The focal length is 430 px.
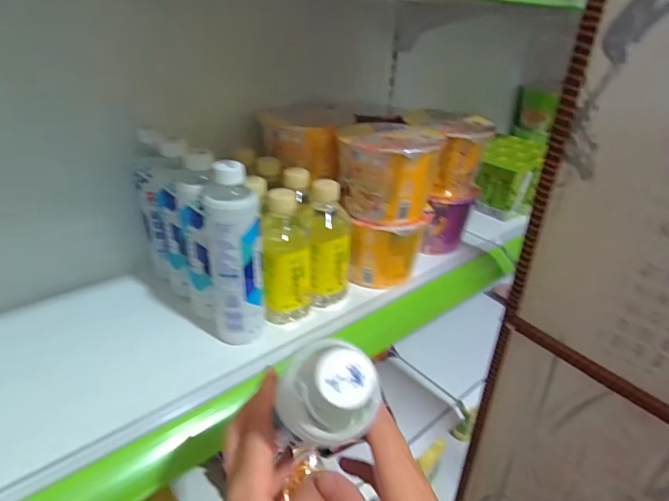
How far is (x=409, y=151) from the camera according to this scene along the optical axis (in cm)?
50.6

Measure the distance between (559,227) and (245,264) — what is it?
1.530 feet

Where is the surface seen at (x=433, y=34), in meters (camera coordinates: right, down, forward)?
(0.191, -0.416, 0.826)

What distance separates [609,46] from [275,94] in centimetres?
70.0

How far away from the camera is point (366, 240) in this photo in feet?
1.95

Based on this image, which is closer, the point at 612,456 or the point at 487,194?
the point at 612,456

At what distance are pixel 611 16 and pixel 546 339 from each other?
1.516ft

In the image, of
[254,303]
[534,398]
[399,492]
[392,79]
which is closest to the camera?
[399,492]

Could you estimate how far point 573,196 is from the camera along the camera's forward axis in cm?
60.3

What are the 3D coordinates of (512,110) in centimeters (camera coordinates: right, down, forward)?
(48.7, -38.3, 117.3)

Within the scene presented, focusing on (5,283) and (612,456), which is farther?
(612,456)

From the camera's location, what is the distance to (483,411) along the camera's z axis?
0.86 metres

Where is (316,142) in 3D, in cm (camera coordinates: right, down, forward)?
(-2.6, -15.4, 61.2)

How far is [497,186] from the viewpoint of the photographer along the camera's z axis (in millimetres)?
855

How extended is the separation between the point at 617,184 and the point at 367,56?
535mm

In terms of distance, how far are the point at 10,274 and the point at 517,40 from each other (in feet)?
3.86

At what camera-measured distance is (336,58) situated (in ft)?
3.11

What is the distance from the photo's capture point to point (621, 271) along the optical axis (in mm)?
576

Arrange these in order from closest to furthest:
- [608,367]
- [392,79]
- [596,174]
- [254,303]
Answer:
[254,303], [596,174], [608,367], [392,79]

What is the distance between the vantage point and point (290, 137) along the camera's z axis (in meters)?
0.61

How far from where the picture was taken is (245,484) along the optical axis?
0.796 feet

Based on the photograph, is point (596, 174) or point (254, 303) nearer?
point (254, 303)

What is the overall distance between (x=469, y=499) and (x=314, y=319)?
70.2cm
